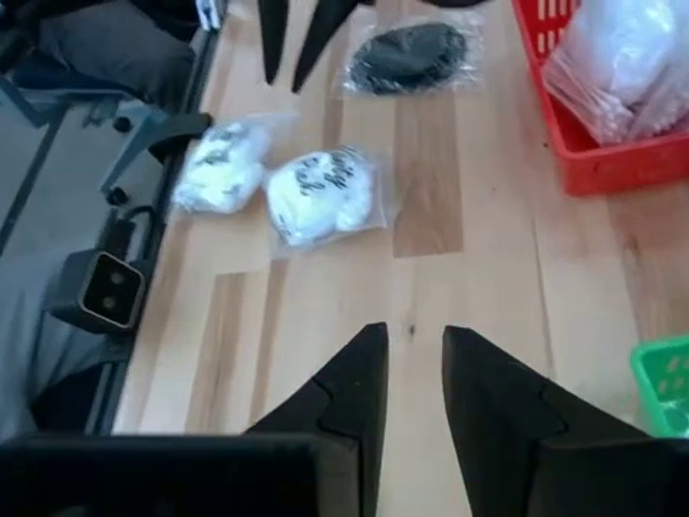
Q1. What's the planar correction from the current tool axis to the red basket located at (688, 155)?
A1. 15.9 cm right, 2.1 cm up

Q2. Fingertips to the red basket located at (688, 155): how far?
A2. ~22.3 cm

